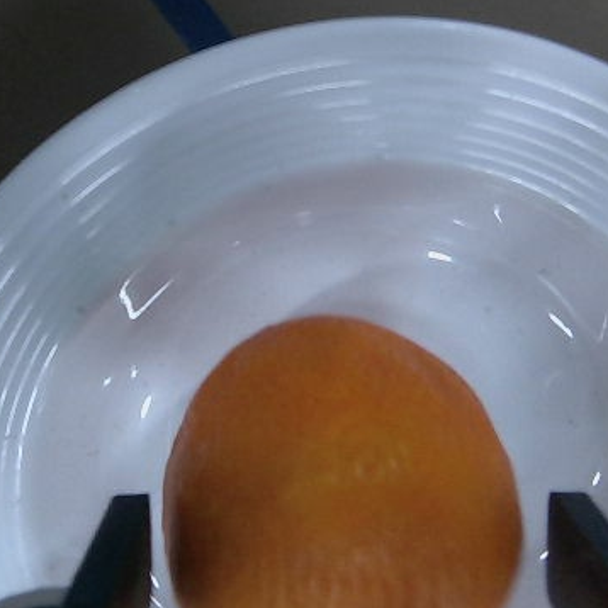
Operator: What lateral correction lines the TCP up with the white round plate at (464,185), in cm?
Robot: right by 2.8
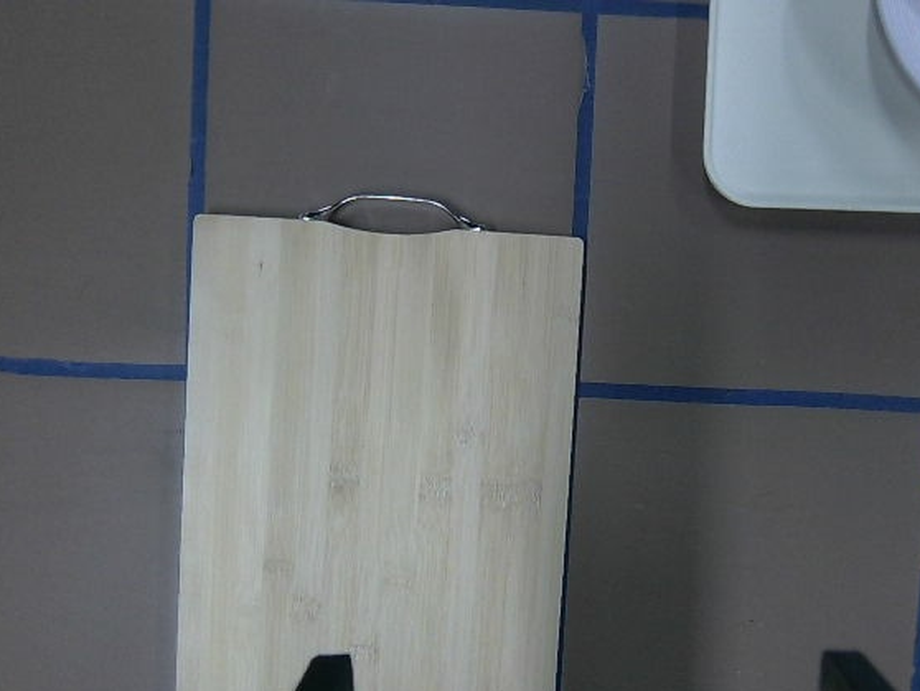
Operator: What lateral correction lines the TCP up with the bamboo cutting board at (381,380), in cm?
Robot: left by 10.2
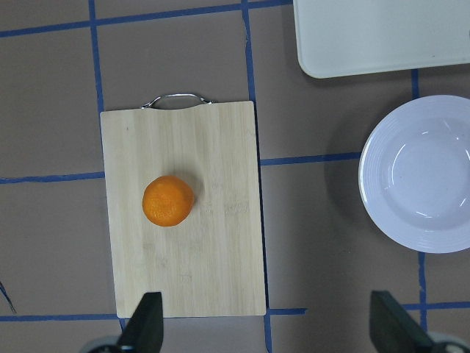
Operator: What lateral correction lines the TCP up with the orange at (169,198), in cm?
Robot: left by 10.8
